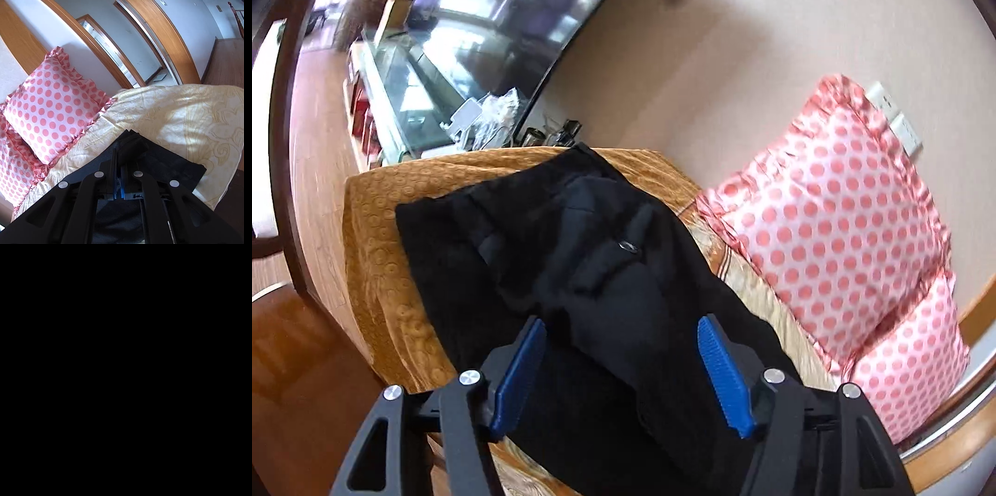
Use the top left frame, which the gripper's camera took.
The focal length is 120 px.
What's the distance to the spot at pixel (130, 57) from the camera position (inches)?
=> 90.7 inches.
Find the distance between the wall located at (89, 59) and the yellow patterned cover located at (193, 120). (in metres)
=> 0.622 metres.
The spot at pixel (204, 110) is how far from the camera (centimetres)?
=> 16.5 centimetres.
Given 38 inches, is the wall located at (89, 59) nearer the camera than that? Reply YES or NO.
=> YES.
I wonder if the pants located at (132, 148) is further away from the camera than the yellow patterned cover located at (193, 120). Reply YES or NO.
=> NO.
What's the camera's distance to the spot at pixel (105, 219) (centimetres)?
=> 12.5 centimetres.
